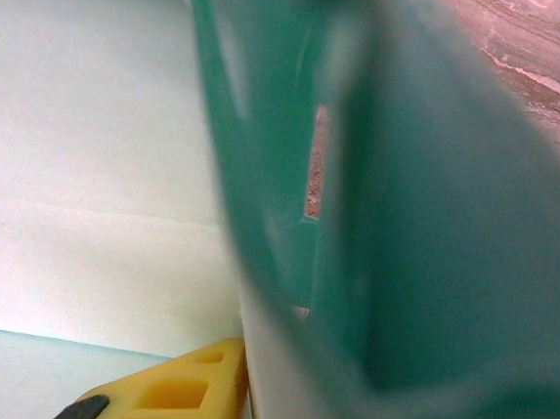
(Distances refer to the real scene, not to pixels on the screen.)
d(pixel [28, 244], pixel [193, 385]): 5.1 inches
true distance pixel [106, 174] to pixel [509, 372]: 8.4 inches
pixel [28, 244] depth from viewpoint: 6.3 inches
pixel [495, 213] depth value: 8.1 inches
depth of pixel [509, 372]: 7.2 inches
which farther pixel [408, 224] vs pixel [131, 368]: Pixel [408, 224]
distance pixel [408, 224] to pixel [495, 213]: 2.0 inches
pixel [106, 174] z distance from camera: 7.0 inches
